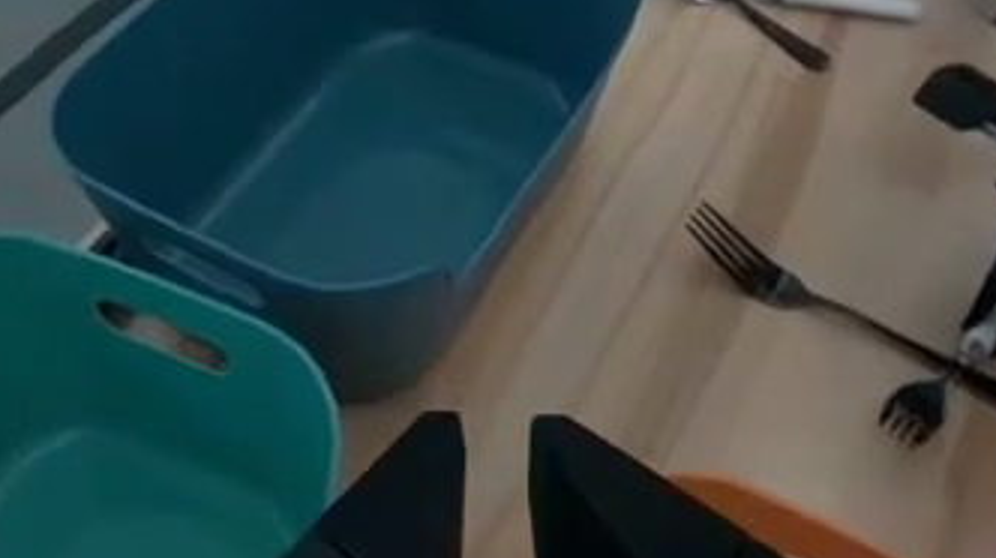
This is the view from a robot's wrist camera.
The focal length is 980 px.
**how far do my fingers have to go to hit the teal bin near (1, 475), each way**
Looks like 19.4 cm left, 15.8 cm down and 27.0 cm forward.

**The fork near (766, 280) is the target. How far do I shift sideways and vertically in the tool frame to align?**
To center the fork near (766, 280) on the tool axis, the gripper moves 16.1 cm right and 10.1 cm down.

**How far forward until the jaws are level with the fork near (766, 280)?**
36.7 cm.

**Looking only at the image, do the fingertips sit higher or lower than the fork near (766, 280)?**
In the image, the fingertips appear lower than the fork near (766, 280).

